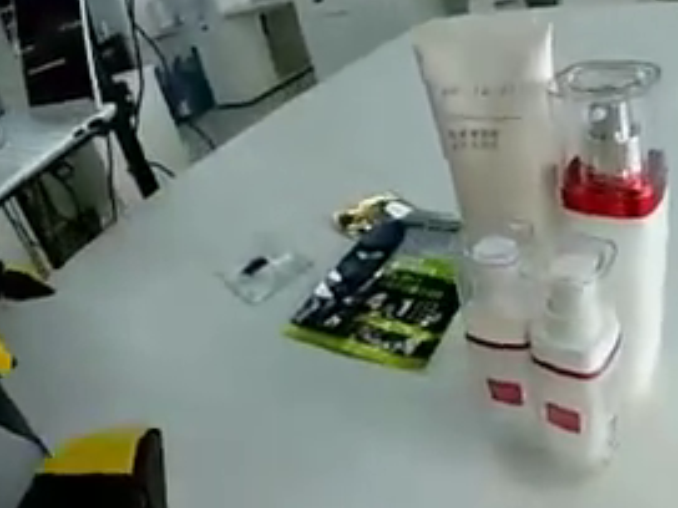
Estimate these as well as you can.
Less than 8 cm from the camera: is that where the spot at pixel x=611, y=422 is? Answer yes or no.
no
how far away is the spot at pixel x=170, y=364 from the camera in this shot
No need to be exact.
38 cm
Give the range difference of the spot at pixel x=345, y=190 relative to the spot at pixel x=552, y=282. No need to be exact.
37 cm
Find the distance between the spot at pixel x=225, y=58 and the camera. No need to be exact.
363 cm
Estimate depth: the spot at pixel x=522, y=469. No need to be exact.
22 cm
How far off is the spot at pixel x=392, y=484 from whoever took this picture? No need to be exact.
24 cm
